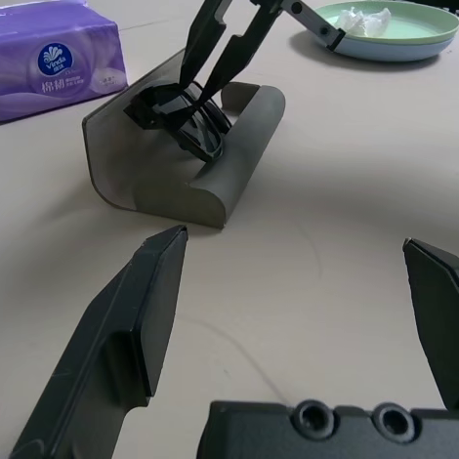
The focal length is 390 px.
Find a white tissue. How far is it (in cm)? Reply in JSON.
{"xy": [361, 24], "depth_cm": 44.3}
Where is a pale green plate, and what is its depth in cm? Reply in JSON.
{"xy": [415, 24], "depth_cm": 54.3}
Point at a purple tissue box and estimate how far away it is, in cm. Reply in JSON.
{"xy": [26, 59], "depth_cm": 29.9}
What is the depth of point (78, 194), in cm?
25.2
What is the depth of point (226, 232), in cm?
23.2
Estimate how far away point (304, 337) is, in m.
0.182
